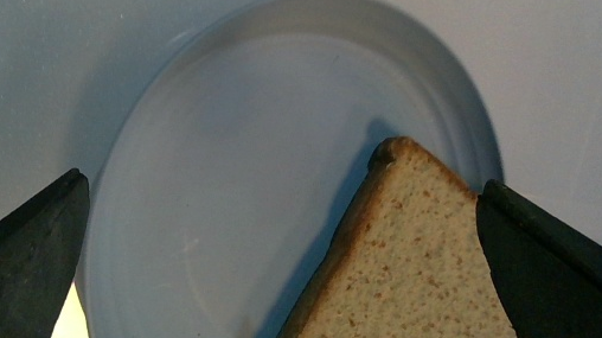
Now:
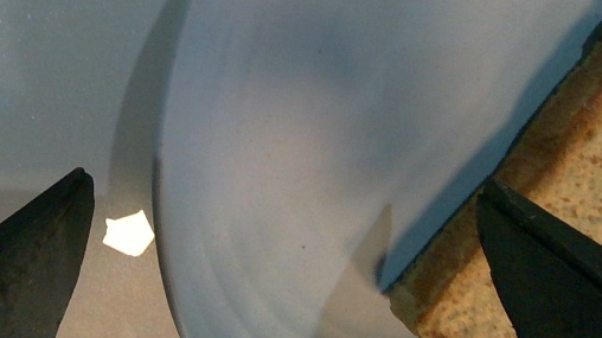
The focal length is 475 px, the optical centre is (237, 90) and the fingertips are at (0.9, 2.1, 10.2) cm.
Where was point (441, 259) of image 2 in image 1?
[292, 326]
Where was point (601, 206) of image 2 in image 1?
[383, 272]
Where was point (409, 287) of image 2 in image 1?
out of view
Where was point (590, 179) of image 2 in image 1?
[373, 256]
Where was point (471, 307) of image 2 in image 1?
out of view
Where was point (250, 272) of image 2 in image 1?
out of view
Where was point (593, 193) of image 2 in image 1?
[377, 265]
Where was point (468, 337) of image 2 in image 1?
out of view
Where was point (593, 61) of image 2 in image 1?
[371, 175]
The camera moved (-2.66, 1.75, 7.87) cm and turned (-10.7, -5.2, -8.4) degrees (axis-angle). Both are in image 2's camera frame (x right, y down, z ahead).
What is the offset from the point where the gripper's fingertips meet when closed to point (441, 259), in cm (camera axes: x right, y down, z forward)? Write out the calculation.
In image 1: (292, 326)
Lens distortion: small
Corrected for the turn = (292, 326) rotated by (10.7, 5.2, 8.4) degrees = (304, 234)
Shift in x = 304 - 441 = -137 px
Pixels from centre = 304 - 237 = 67 px
Depth = (focal length × move right - pixels from centre × move ahead) / shift = (475 × (-2.66) - 67 × 7.87) / (-137) = (-1263.5 - 527.29) / (-137) = -1790.79 / (-137) = 13.1 cm
Right of the camera = (x - centre x) × depth / focal length = (441 - 237) × 13.1 / 475 = 5.6 cm
Down from the camera = (y - centre y) × depth / focal length = (259 - 90) × 13.1 / 475 = 4.7 cm
Offset = (right, down, depth) - fingertips = (5.6, 4.7, 13.1) - (0.9, 2.1, 10.2) = (4.7, 2.6, 2.9) cm
Is that point where the fingertips would close? no
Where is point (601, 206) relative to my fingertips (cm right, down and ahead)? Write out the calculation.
In image 1: (383, 272)
Lens distortion: small
Corrected for the turn = (383, 272) rotated by (10.7, 5.2, 8.4) degrees = (400, 202)
Shift in x = 400 - 601 = -201 px
Pixels from centre = 400 - 237 = 163 px
Depth = (focal length × move right - pixels from centre × move ahead) / shift = (475 × (-2.66) - 163 × 7.87) / (-201) = (-1263.5 - 1282.81) / (-201) = -2546.31 / (-201) = 12.7 cm
Right of the camera = (x - centre x) × depth / focal length = (601 - 237) × 12.7 / 475 = 9.7 cm
Down from the camera = (y - centre y) × depth / focal length = (206 - 90) × 12.7 / 475 = 3.1 cm
Offset = (right, down, depth) - fingertips = (9.7, 3.1, 12.7) - (0.9, 2.1, 10.2) = (8.8, 1.0, 2.5) cm
Is that point where the fingertips would close? no
